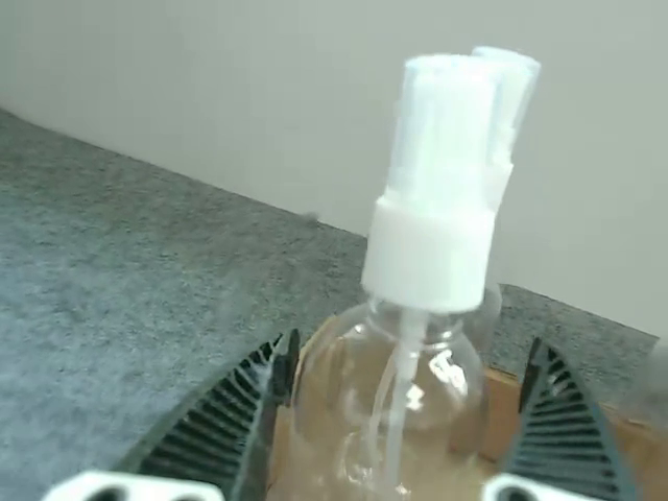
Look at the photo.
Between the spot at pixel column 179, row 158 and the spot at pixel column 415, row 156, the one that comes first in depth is the spot at pixel column 415, row 156.
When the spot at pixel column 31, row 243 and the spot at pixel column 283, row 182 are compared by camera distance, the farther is the spot at pixel column 283, row 182.
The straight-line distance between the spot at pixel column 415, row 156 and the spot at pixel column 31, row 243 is 0.291 metres.
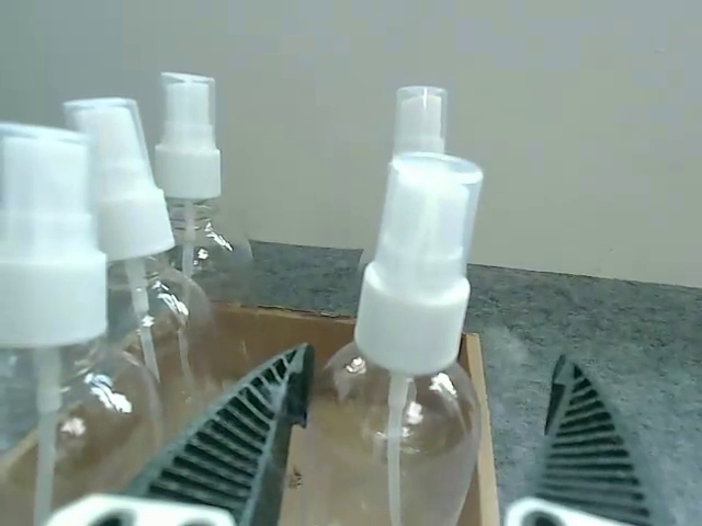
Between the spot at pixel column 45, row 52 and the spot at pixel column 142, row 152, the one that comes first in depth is the spot at pixel column 142, row 152.
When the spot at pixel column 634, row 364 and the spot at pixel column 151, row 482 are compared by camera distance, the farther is the spot at pixel column 634, row 364.
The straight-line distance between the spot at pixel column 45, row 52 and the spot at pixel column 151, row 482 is 0.416 metres.
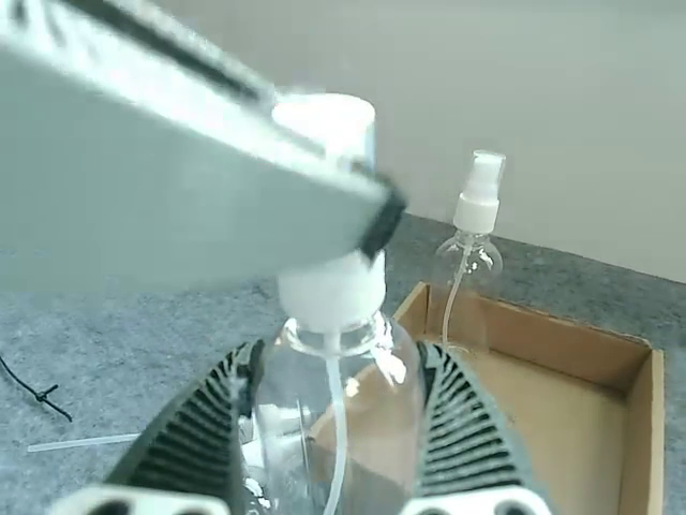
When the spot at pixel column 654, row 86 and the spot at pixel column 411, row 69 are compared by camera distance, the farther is the spot at pixel column 411, row 69.
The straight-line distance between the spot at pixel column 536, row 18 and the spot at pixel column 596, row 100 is 0.081 metres.
